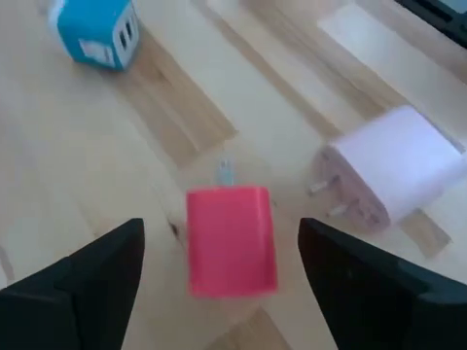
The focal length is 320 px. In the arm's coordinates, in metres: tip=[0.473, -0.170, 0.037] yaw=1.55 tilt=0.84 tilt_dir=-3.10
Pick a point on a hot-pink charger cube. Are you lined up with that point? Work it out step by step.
Hot-pink charger cube: at (233, 241)
Going straight down, the gripper lands at: (225, 234)
Offset right in the picture ~ 0.003 m
Offset up in the picture ~ -0.003 m
Picture right, in the arm's axes = (cos(yaw), sin(yaw)) = (cos(1.55), sin(1.55)) = (0.021, 1.000)
Picture up, in the arm's axes = (-sin(yaw), cos(yaw)) = (-1.000, 0.021)
Move = offset right * picture right + offset up * picture up = 0.003 * (0.021, 1.000) + (-0.003) * (-1.000, 0.021) = (0.003, 0.003) m
Goal = tip + move = (0.473, -0.170) + (0.003, 0.003) = (0.476, -0.167) m
Length of the move = sqrt(0.003**2 + 0.003**2) = 0.004 m
Lined up (within 0.02 m)? 0.004 < 0.02, so yes
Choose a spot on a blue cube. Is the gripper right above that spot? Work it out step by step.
Blue cube: at (93, 35)
Going straight down, the gripper lands at: (225, 234)
Offset right in the picture ~ -0.065 m
Offset up in the picture ~ 0.112 m
Picture right, in the arm's axes = (cos(yaw), sin(yaw)) = (cos(1.55), sin(1.55)) = (0.021, 1.000)
Picture up, in the arm's axes = (-sin(yaw), cos(yaw)) = (-1.000, 0.021)
Move = offset right * picture right + offset up * picture up = -0.065 * (0.021, 1.000) + 0.112 * (-1.000, 0.021) = (-0.113, -0.063) m
Goal = tip + move = (0.473, -0.170) + (-0.113, -0.063) = (0.360, -0.233) m
Length of the move = sqrt((-0.113)**2 + (-0.063)**2) = 0.129 m
Lined up (within 0.02 m)? 0.129 >= 0.02, so no
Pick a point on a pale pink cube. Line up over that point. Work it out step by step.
Pale pink cube: at (393, 175)
Going straight down, the gripper lands at: (225, 234)
Offset right in the picture ~ 0.069 m
Offset up in the picture ~ 0.024 m
Picture right, in the arm's axes = (cos(yaw), sin(yaw)) = (cos(1.55), sin(1.55)) = (0.021, 1.000)
Picture up, in the arm's axes = (-sin(yaw), cos(yaw)) = (-1.000, 0.021)
Move = offset right * picture right + offset up * picture up = 0.069 * (0.021, 1.000) + 0.024 * (-1.000, 0.021) = (-0.023, 0.070) m
Goal = tip + move = (0.473, -0.170) + (-0.023, 0.070) = (0.450, -0.100) m
Length of the move = sqrt((-0.023)**2 + 0.070**2) = 0.074 m
Lined up already (within 0.02 m)? 0.074 >= 0.02, so no
